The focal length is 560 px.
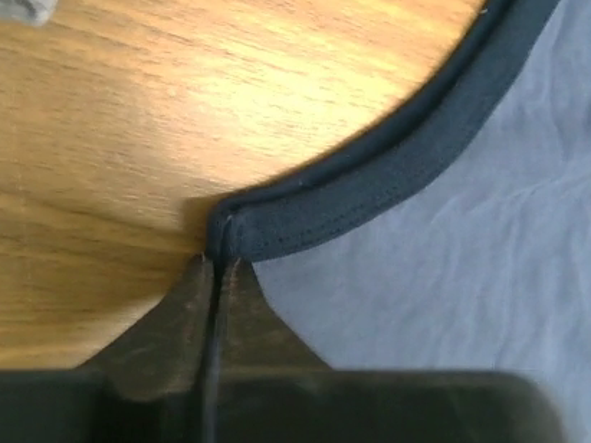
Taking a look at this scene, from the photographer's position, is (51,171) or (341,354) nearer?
(51,171)

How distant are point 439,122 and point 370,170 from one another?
2.6 centimetres

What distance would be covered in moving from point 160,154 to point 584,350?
0.198 metres

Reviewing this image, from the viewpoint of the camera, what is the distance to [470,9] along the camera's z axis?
0.166 metres

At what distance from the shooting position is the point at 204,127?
0.458ft

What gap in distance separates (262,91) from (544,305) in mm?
144

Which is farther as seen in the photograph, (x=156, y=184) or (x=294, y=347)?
(x=156, y=184)

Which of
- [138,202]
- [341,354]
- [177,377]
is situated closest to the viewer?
[177,377]

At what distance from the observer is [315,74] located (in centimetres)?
14.9

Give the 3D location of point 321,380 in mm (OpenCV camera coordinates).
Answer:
(1, 9, 33)

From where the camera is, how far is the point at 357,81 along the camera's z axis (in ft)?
0.511

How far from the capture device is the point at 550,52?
0.181 metres

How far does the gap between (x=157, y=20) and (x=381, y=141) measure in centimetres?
7.2

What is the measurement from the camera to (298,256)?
16.3 cm

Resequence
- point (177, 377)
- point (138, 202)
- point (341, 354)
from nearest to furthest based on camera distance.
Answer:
1. point (177, 377)
2. point (138, 202)
3. point (341, 354)

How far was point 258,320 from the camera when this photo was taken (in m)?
0.097

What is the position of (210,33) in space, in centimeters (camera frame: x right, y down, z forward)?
(-2.0, -4.5, 13.3)

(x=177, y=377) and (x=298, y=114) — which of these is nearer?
(x=177, y=377)

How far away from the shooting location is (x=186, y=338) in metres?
0.088

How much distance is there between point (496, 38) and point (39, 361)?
0.155m

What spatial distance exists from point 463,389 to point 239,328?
63 millimetres

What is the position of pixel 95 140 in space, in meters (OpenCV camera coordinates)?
(-0.047, -0.019, 0.128)

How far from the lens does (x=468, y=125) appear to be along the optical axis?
0.569 feet
